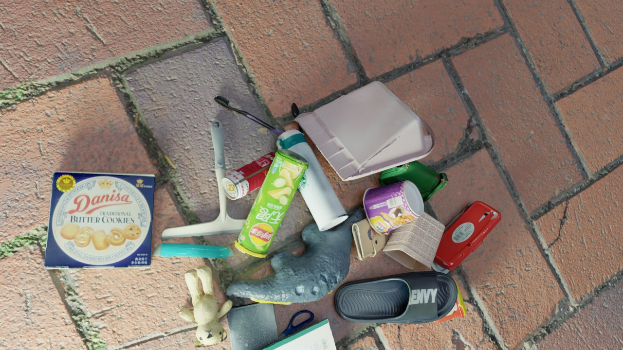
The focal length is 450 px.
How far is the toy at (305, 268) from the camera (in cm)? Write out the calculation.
Endpoints: (238, 297), (359, 206)
Actual span ≈ 31.9 cm
Span in the image = √((359 - 238)² + (297 - 206)²) = 151 px
Distance from the camera = focal length × actual span / span in the image = 450 × 31.9 / 151 = 95.1 cm
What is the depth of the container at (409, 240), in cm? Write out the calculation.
Endpoints: (431, 216), (401, 264)
Actual span ≈ 13.0 cm
Span in the image = √((431 - 401)² + (264 - 216)²) = 57 px
Distance from the camera = focal length × actual span / span in the image = 450 × 13.0 / 57 = 102.6 cm
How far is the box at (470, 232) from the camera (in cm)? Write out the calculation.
Endpoints: (491, 206), (433, 269)
Actual span ≈ 20.5 cm
Span in the image = √((491 - 433)² + (269 - 206)²) = 86 px
Distance from the camera = focal length × actual span / span in the image = 450 × 20.5 / 86 = 107.3 cm
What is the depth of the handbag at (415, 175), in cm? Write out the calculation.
Endpoints: (388, 169), (442, 189)
Actual span ≈ 13.1 cm
Span in the image = √((442 - 388)² + (189 - 169)²) = 58 px
Distance from the camera = focal length × actual span / span in the image = 450 × 13.1 / 58 = 101.6 cm
